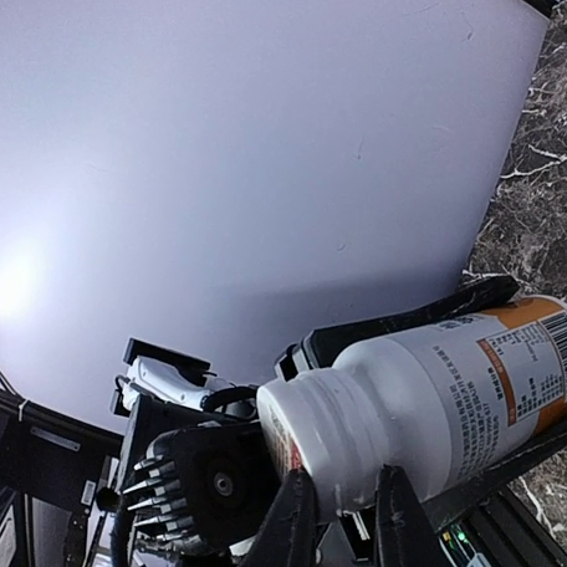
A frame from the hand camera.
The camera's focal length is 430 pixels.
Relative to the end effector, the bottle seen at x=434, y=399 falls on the right.
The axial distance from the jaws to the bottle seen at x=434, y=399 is 1.1 cm.
